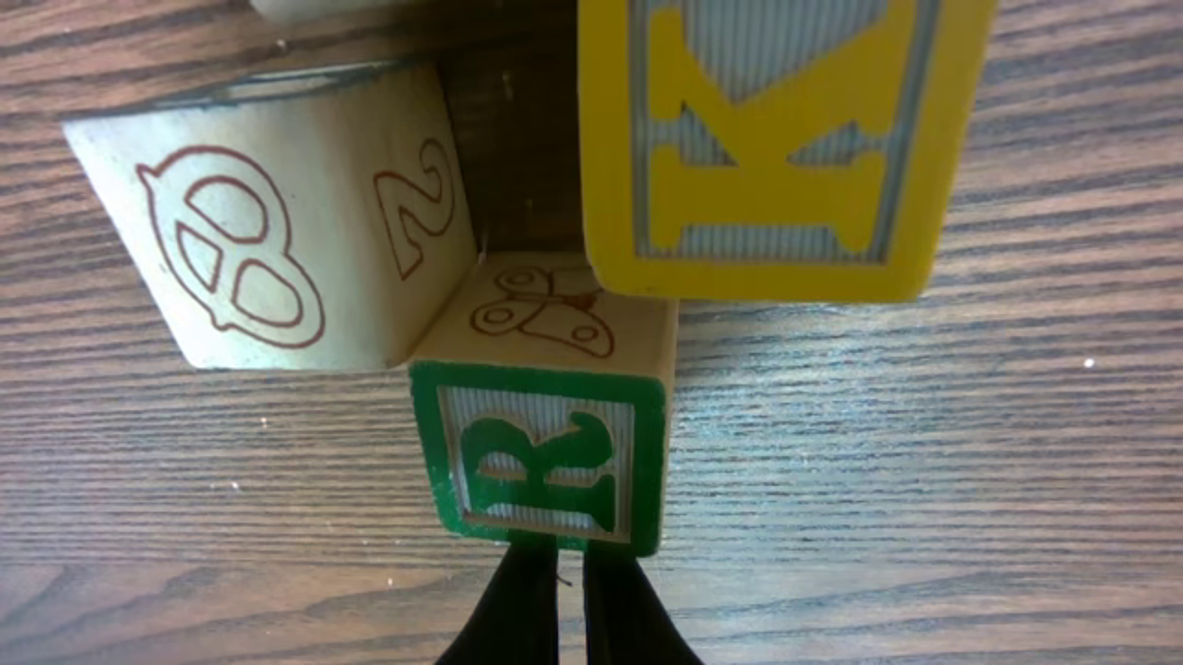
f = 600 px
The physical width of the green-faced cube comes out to 30 mm.
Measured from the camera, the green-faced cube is 67 mm away.
